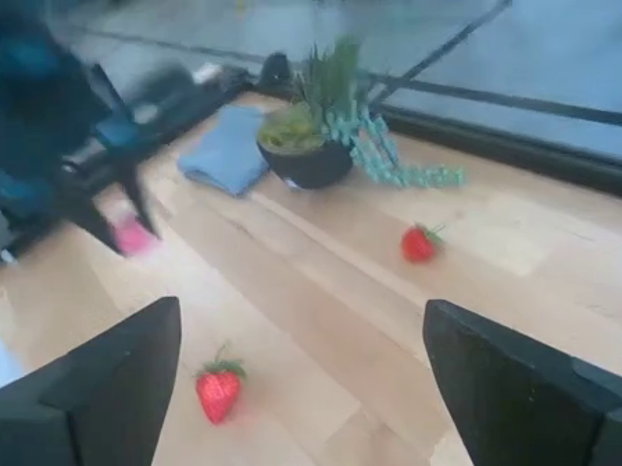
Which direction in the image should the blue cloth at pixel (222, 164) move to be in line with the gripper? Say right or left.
Right
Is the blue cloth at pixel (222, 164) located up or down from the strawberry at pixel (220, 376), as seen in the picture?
Up
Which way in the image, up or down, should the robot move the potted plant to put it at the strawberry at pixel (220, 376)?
Down
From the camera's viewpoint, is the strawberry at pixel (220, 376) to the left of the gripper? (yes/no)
Yes
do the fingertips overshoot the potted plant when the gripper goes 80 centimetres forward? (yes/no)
Yes
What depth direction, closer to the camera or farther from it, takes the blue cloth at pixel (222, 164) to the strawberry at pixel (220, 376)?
Closer
